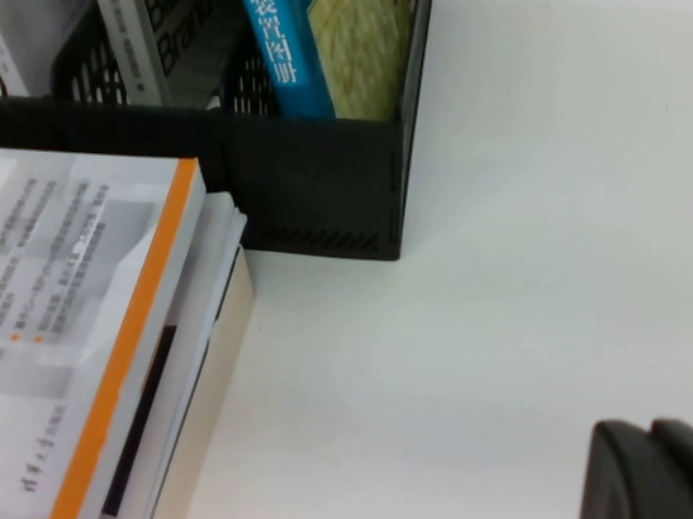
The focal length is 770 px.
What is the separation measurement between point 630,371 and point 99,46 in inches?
12.01

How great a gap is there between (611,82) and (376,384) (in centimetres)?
26.7

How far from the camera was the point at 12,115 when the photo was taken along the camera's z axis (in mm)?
355

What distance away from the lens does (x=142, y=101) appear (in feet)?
1.41

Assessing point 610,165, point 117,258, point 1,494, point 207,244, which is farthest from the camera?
point 610,165

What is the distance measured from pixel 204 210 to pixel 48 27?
0.18 metres

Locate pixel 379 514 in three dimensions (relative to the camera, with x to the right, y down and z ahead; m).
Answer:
(0.013, 0.105, 0.315)

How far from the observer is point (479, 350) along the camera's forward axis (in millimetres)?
366

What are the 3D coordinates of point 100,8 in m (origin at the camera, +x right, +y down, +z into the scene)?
(-0.123, -0.126, 0.388)

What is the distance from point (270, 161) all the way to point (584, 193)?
18.3 cm

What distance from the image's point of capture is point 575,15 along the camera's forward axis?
1.781 ft

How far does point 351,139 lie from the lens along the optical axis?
1.126 ft

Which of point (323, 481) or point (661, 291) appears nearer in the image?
point (323, 481)

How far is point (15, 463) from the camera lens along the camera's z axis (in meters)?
0.24

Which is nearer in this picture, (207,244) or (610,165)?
(207,244)

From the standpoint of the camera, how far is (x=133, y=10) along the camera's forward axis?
0.39 meters

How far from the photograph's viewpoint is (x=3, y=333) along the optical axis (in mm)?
270

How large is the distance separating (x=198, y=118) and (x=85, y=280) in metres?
0.10

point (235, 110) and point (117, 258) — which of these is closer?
point (117, 258)

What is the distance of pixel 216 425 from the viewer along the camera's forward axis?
0.34m

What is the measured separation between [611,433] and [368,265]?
29.6 centimetres

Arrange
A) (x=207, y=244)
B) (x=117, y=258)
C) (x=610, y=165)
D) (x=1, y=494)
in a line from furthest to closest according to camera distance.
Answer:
1. (x=610, y=165)
2. (x=207, y=244)
3. (x=117, y=258)
4. (x=1, y=494)

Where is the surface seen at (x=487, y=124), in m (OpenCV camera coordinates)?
(0.086, -0.082, 0.472)
